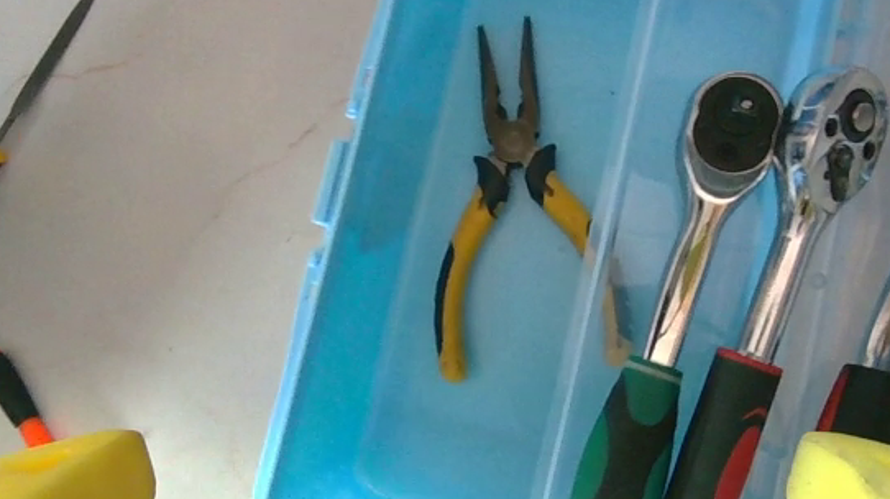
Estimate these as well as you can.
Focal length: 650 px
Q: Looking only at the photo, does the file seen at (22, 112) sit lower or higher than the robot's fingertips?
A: higher
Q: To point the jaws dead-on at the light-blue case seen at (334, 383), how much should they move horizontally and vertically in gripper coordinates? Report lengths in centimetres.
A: left 5.2 cm; down 9.2 cm
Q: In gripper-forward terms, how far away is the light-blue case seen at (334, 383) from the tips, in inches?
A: 5.1 in
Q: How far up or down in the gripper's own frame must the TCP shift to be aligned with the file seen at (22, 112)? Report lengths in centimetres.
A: down 2.9 cm
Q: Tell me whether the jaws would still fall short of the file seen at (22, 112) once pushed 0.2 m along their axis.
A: yes
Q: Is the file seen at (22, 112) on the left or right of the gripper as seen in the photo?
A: left
